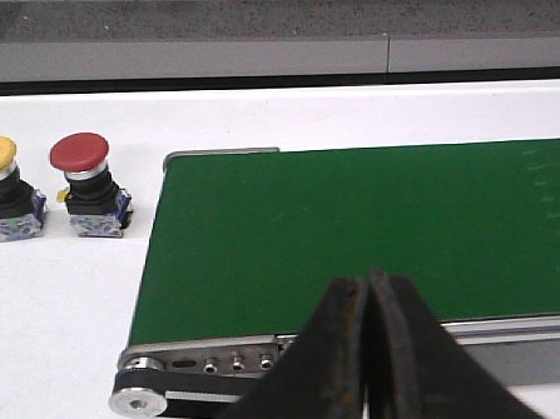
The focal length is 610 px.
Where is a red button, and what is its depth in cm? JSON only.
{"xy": [82, 154], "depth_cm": 42.1}
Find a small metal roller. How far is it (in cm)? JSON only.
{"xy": [139, 403], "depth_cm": 30.4}
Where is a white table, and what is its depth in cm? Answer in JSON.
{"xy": [50, 318], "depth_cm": 41.0}
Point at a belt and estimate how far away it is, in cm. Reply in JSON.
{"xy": [464, 229], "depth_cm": 38.2}
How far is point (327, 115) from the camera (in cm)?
57.9
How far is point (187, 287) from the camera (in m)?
0.35
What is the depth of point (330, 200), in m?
0.40
